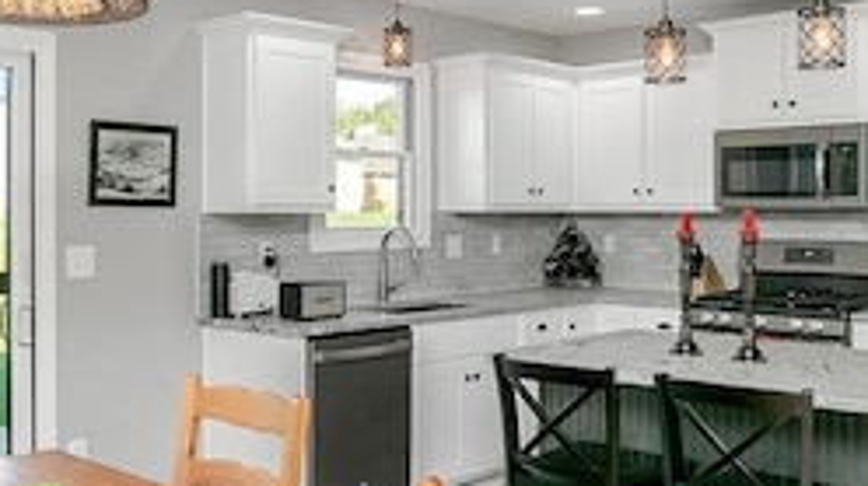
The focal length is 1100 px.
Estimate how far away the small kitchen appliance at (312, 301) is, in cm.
483.2
